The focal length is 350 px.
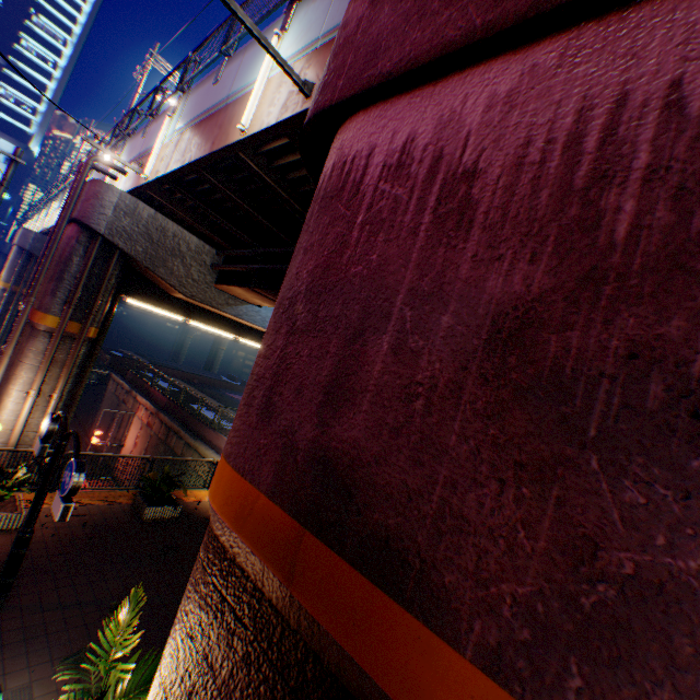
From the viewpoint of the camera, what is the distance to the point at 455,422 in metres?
1.54

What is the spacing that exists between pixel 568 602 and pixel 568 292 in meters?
1.10

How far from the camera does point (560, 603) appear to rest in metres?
1.15

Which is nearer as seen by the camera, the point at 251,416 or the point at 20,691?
the point at 251,416

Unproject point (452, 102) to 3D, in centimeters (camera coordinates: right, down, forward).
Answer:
(61, -149, 210)

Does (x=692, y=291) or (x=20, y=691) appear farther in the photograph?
(x=20, y=691)

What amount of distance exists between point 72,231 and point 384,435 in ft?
41.9

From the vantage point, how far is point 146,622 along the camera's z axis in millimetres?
6930

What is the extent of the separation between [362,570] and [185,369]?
5837 cm

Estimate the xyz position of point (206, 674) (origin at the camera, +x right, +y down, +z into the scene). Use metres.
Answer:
(-0.88, 1.98, 2.13)

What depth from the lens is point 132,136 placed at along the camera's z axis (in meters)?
12.9

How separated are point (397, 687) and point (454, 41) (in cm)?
332

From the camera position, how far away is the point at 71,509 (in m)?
5.45

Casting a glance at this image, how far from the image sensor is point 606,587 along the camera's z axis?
1.10 meters

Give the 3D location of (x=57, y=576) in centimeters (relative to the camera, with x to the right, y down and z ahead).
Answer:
(-613, 475, 733)

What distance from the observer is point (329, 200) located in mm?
2617

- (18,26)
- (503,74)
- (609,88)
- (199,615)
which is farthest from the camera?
(18,26)

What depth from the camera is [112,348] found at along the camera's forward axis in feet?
163

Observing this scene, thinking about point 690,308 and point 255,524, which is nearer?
point 690,308

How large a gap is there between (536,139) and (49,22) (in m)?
82.2

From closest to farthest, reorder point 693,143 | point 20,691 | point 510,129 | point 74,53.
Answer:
point 693,143 → point 510,129 → point 20,691 → point 74,53

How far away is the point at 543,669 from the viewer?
3.72 feet

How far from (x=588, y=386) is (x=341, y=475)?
1199 mm
